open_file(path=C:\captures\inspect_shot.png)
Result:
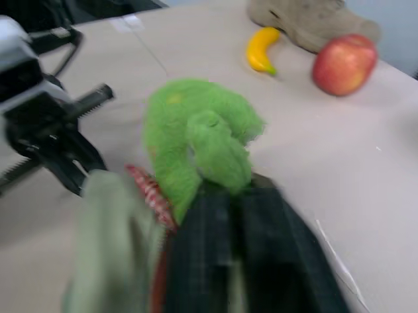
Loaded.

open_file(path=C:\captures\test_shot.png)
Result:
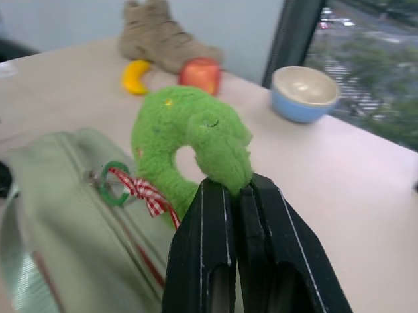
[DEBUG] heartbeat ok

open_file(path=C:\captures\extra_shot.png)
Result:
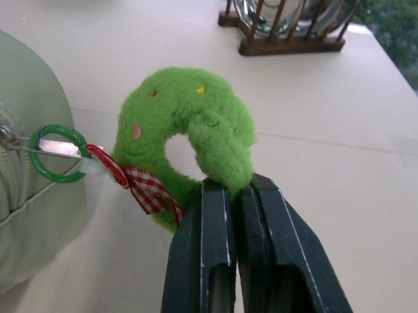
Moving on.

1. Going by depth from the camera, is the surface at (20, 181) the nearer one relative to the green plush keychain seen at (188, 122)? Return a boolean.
False
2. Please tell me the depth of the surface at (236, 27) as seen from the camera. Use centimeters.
Around 48.9 cm.
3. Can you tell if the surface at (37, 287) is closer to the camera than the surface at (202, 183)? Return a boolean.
False
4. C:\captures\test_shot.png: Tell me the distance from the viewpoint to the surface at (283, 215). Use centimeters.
Around 6.7 cm.
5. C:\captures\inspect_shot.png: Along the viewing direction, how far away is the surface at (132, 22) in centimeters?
Around 52.9 cm.
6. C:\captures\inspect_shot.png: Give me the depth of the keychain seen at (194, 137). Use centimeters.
Around 8.8 cm.
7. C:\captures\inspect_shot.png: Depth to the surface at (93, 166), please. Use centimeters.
Around 19.4 cm.
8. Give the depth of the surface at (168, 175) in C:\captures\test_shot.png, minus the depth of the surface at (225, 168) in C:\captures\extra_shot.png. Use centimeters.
2.3 cm.
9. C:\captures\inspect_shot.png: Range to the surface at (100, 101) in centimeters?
Around 22.9 cm.
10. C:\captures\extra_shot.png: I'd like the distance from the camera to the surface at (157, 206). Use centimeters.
Around 9.7 cm.
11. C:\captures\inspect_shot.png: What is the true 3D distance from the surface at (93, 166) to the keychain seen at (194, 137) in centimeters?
Around 13.5 cm.
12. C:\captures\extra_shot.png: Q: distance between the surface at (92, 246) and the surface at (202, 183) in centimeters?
Around 15.4 cm.
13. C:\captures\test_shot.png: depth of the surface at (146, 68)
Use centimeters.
Around 57.0 cm.
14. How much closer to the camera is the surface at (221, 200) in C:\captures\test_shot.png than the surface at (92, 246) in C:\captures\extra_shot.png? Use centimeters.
12.3 cm.
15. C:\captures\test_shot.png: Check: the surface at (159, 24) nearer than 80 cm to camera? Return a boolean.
True
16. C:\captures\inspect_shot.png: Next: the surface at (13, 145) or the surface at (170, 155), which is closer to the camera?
The surface at (170, 155).
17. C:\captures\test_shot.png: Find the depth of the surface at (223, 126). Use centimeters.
Around 8.8 cm.
